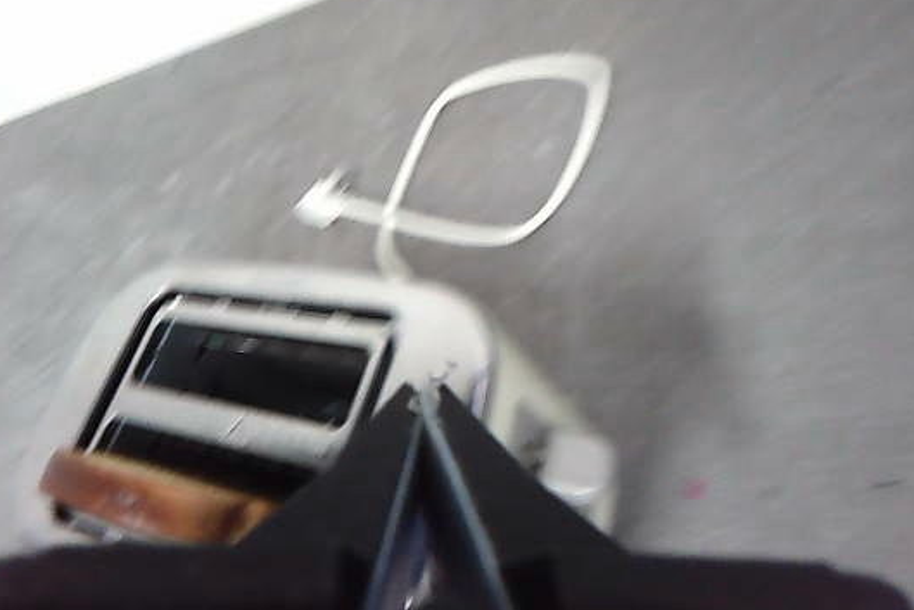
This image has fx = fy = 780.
Query: Give the two-axis move, ignoring depth, that centers the gripper on the bread crust at (130, 489).
A. 121 millimeters left and 129 millimeters up
B. 121 millimeters left and 129 millimeters down
C. 121 millimeters right and 129 millimeters down
D. 121 millimeters right and 129 millimeters up
Result: B. 121 millimeters left and 129 millimeters down
Query: The bread crust at (130, 489) — how far ahead of the fingertips along the approach axis?
A. 139 millimeters
B. 297 millimeters
C. 635 millimeters
Result: A. 139 millimeters
Query: Work out how far left or right the toaster at (441, 337) is from the claw. Measure in mm.
Result: 2 millimeters right
Query: Distance from the jaw tips to the toaster at (441, 337) along the approach axis?
A. 294 millimeters
B. 160 millimeters
Result: B. 160 millimeters
